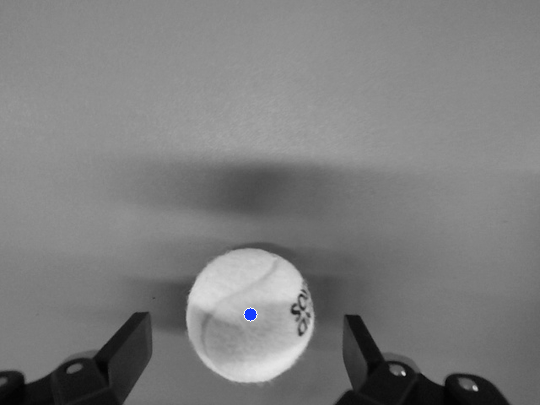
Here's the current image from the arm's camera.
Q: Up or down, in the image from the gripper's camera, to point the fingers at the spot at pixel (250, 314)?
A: Up in the wrist-cam view.
